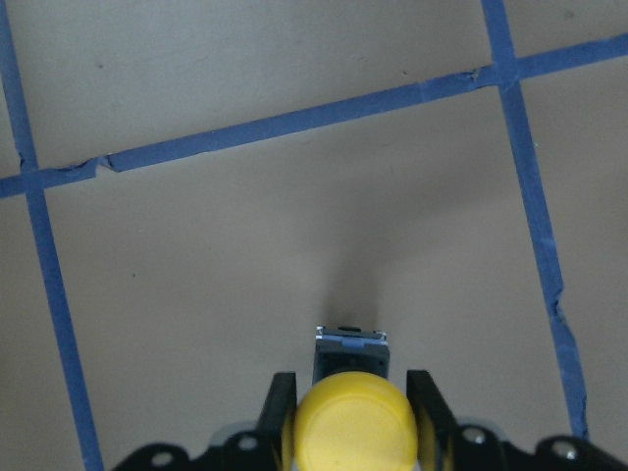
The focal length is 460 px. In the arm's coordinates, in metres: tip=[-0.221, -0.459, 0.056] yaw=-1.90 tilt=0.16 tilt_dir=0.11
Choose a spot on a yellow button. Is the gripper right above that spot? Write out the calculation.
Yellow button: at (354, 421)
Going straight down, the gripper lands at: (349, 399)
Error right in the picture ~ 0.002 m
Error up in the picture ~ -0.002 m
Picture right, in the arm's axes = (cos(yaw), sin(yaw)) = (cos(-1.90), sin(-1.90)) = (-0.323, -0.946)
Picture up, in the arm's axes = (-sin(yaw), cos(yaw)) = (0.946, -0.323)
Move = error right * picture right + error up * picture up = 0.002 * (-0.323, -0.946) + (-0.002) * (0.946, -0.323) = (-0.003, -0.001) m
New position = tip + move = (-0.221, -0.459) + (-0.003, -0.001) = (-0.224, -0.460) m
Length of the move = sqrt((-0.003)**2 + (-0.001)**2) = 0.003 m
Lined up (within 0.02 m)? 0.003 < 0.02, so yes
